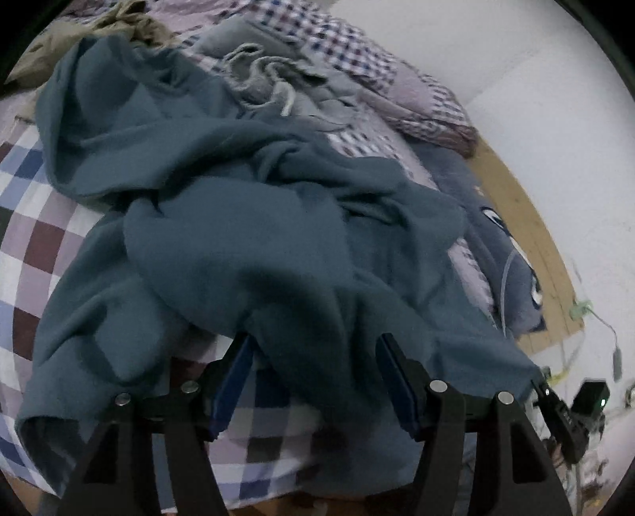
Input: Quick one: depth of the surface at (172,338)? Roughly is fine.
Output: The depth is 9 cm.
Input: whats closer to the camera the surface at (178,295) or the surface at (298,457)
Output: The surface at (178,295), I think.
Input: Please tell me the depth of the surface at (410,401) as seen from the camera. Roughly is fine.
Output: Roughly 7 cm from the viewpoint.
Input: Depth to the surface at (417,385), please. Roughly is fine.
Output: Around 7 cm.
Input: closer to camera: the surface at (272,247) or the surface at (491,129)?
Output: The surface at (272,247), I think.
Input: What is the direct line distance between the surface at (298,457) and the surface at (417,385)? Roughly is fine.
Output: Close to 11 cm.
